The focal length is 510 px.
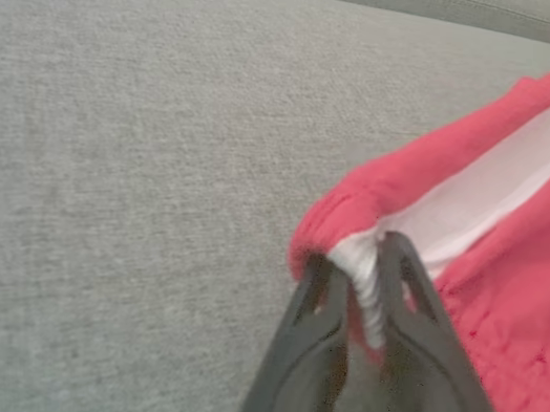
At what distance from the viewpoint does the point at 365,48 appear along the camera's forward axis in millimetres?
242

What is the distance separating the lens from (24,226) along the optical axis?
125 millimetres

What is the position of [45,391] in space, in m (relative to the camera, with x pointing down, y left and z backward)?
(0.035, 0.042, -0.102)

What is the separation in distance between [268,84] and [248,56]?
0.065ft

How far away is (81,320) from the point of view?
11.3 centimetres

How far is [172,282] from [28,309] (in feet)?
0.10

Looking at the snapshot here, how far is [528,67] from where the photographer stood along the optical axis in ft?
0.98

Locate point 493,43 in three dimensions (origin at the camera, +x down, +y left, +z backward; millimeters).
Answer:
(-106, -141, -314)

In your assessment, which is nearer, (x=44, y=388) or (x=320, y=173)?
(x=44, y=388)

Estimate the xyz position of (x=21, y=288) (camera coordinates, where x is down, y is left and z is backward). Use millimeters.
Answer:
(17, 52, -115)

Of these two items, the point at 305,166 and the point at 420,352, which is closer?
the point at 420,352

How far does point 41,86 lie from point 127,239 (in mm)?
61

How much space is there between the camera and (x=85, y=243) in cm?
12.6

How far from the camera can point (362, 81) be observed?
21.4cm

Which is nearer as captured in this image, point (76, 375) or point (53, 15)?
point (76, 375)

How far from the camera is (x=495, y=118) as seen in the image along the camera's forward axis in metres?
0.17

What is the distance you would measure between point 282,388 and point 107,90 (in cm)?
12.4

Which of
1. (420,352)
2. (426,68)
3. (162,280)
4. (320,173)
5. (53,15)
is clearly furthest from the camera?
(426,68)

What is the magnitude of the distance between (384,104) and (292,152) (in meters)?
0.06

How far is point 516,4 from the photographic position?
519mm

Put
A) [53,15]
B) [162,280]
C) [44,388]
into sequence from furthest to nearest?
[53,15] > [162,280] > [44,388]

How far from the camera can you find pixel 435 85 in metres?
0.23

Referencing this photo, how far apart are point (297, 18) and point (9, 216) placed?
168mm
